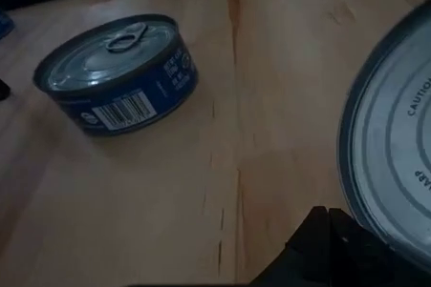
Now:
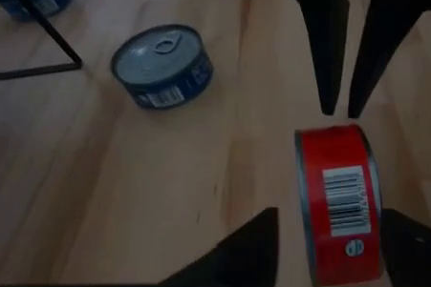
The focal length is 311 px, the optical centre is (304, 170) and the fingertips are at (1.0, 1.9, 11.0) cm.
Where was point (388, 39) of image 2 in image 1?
out of view
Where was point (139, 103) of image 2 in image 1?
[84, 128]
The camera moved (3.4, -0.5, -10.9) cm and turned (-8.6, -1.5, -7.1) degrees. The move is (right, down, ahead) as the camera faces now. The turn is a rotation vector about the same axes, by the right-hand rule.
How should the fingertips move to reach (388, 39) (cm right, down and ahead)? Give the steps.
Same point in image 1: out of view, so can't triangulate
Estimated depth ≈ 14.8 cm
Right of the camera = (x - centre x) * depth / focal length = (388 - 304) * 14.8 / 311 = 4.0 cm
Down from the camera = (y - centre y) * depth / focal length = (39 - 170) * 14.8 / 311 = -6.2 cm
Offset = (right, down, depth) - fingertips = (4.0, -6.2, 14.8) - (1.0, 1.9, 11.0) = (3.0, -8.1, 3.8) cm
Between the fingers? no
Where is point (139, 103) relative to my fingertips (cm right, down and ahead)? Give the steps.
Same point in image 1: (84, 128)
Lens distortion: small
Corrected for the turn = (84, 128) rotated by (8.6, 1.5, 7.1) degrees = (98, 53)
Parallax in y = 53 - 103 = -50 px
Pixels from centre = 53 - 170 = -117 px
Depth = (focal length * move down - pixels from centre * move ahead) / parallax = (311 * (-0.5) - (-117) * (-10.9)) / (-50) = (-155.5 - 1275.3) / (-50) = -1430.8 / (-50) = 28.6 cm
Right of the camera ≈ -15.4 cm
Down from the camera ≈ -6.3 cm
Offset = (right, down, depth) - fingertips = (-15.4, -6.3, 28.6) - (1.0, 1.9, 11.0) = (-16.4, -8.2, 17.6) cm
Between the fingers? no
